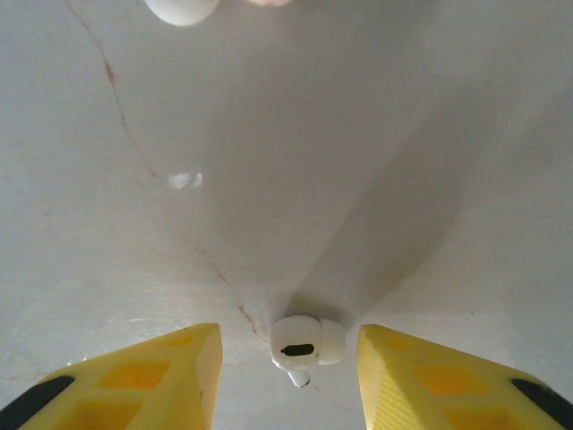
In this image, is the white earbud located at (305, 342) narrower than 1 cm?
no
Tell me the distance from the viewpoint to the white earbud located at (305, 342).
9.8 cm
